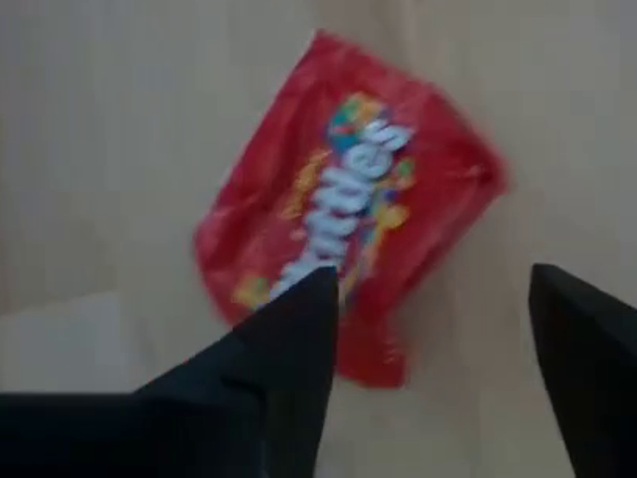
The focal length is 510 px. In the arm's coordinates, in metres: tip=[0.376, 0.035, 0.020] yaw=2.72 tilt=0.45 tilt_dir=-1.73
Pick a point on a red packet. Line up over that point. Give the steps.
Red packet: pixel (347, 197)
Spot straight below the gripper: (427, 279)
Offset right in the image ≈ -0.020 m
Offset up in the image ≈ 0.020 m
Image right, in the arm's axes = (cos(yaw), sin(yaw)) = (cos(2.72), sin(2.72)) = (-0.912, 0.409)
Image up, in the arm's axes = (-sin(yaw), cos(yaw)) = (-0.409, -0.912)
Move = offset right * image right + offset up * image up = -0.020 * (-0.912, 0.409) + 0.020 * (-0.409, -0.912) = (0.010, -0.026) m
New position = tip + move = (0.376, 0.035) + (0.010, -0.026) = (0.386, 0.009) m
Distance to move = sqrt(0.010^2 + (-0.026)^2) = 0.028 m
Lined up before moving (within 0.02 m)? 0.028 >= 0.02, so no
